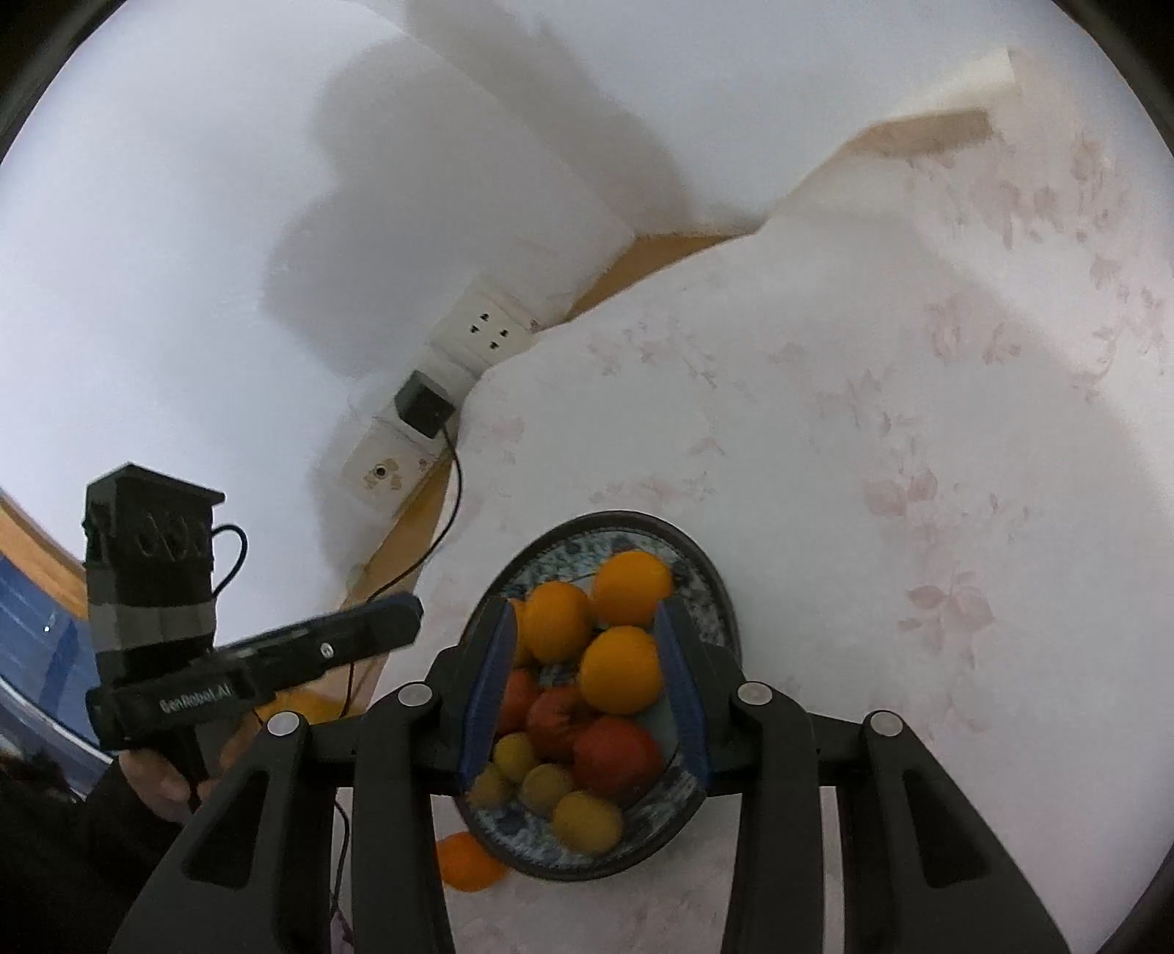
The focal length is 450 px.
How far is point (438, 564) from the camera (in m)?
0.363
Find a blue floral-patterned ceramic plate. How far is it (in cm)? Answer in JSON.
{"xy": [577, 548], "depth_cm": 23.7}
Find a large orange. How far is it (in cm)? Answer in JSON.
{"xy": [633, 581], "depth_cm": 17.1}
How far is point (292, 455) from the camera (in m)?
0.410
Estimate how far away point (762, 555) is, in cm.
17.4
